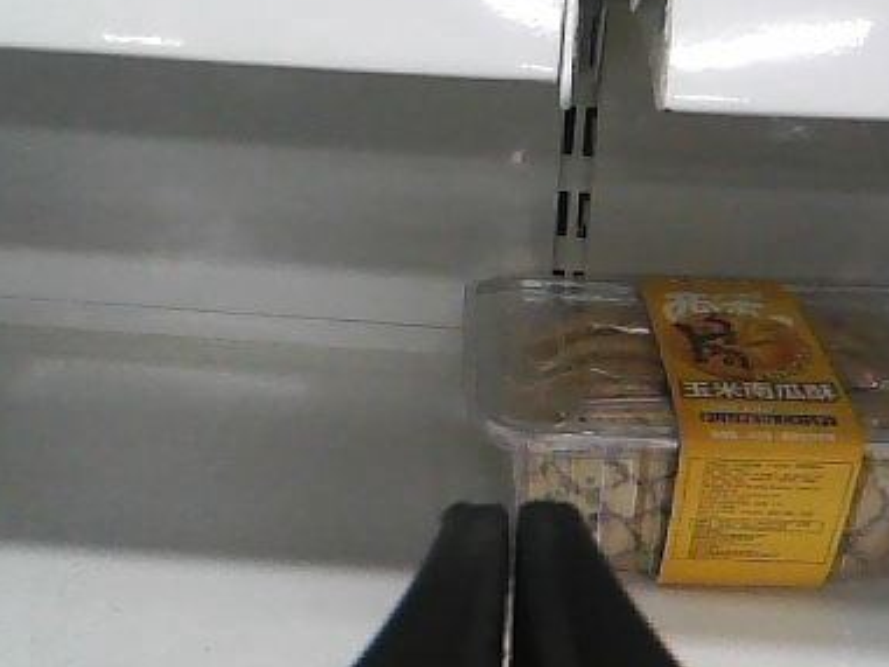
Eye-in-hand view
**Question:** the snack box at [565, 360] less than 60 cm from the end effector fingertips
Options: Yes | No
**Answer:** Yes

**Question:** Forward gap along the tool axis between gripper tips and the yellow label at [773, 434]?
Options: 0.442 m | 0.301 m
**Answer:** 0.301 m

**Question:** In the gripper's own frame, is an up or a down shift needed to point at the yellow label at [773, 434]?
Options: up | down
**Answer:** down

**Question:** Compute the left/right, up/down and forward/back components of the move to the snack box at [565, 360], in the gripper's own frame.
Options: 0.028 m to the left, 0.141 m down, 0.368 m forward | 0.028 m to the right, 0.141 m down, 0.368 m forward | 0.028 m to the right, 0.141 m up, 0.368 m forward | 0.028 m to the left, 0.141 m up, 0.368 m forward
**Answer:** 0.028 m to the right, 0.141 m down, 0.368 m forward

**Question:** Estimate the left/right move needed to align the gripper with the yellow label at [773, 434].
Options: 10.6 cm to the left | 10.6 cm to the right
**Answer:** 10.6 cm to the right

